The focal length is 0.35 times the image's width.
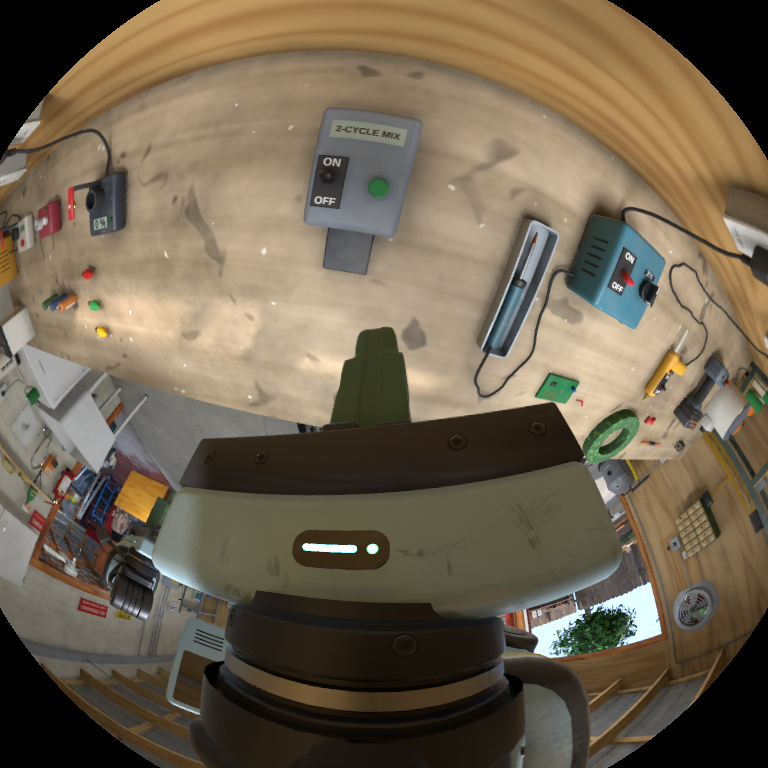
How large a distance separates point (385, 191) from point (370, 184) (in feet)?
0.057

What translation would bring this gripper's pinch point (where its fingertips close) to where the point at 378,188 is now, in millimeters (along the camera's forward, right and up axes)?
(75, -3, 179)

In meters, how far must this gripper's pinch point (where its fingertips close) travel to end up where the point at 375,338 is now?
0.016

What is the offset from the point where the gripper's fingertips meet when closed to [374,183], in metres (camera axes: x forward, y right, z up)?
(0.071, -0.007, 0.183)

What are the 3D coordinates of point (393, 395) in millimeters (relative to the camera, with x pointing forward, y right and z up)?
(96, 3, -4)

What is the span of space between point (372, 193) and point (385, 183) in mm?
18

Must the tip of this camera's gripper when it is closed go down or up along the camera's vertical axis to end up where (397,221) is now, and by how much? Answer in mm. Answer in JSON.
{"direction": "up", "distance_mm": 157}

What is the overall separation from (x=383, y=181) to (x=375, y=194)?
0.017 metres

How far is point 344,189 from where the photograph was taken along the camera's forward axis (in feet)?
0.769

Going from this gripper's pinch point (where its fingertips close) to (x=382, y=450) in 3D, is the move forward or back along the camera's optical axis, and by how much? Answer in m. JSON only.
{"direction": "back", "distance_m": 0.089}

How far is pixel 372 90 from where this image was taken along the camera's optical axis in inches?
7.20

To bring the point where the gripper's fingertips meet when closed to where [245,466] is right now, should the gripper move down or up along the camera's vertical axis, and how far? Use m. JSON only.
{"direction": "down", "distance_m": 0.045}

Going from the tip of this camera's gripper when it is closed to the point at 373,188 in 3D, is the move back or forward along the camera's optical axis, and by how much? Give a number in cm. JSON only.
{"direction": "forward", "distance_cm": 7.5}

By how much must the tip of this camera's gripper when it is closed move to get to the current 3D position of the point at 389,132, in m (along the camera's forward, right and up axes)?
(0.041, 0.009, 0.238)

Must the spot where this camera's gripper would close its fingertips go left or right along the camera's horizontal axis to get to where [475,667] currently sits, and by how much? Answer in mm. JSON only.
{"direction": "right", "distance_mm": 17}

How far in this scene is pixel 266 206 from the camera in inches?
11.02

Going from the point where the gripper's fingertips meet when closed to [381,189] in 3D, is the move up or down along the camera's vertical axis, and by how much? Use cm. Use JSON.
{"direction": "up", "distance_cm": 17.8}

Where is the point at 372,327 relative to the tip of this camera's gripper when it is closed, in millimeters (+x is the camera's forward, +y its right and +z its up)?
(245, -14, 62)

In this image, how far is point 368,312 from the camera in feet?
1.248

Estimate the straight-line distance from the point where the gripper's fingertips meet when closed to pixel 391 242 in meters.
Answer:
0.231
